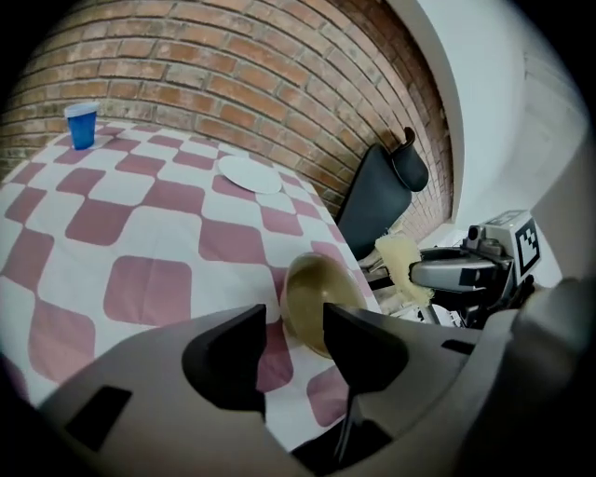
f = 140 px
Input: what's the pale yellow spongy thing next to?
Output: the other gripper, on the right
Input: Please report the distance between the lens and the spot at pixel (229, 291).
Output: 13.5 cm.
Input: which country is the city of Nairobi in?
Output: Kenya
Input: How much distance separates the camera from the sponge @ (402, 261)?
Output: 12.9 cm.
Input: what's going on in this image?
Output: A gripper is over a tan bowl on a pink and white checked tablecloth, with a blue cup, a white disc and a brick wall beyond, while another gripper holds something pale yellow and spongy at the right.
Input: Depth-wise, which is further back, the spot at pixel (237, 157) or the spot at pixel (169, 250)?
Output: The spot at pixel (237, 157).
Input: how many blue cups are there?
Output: one
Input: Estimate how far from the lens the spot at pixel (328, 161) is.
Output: 50.9 cm.
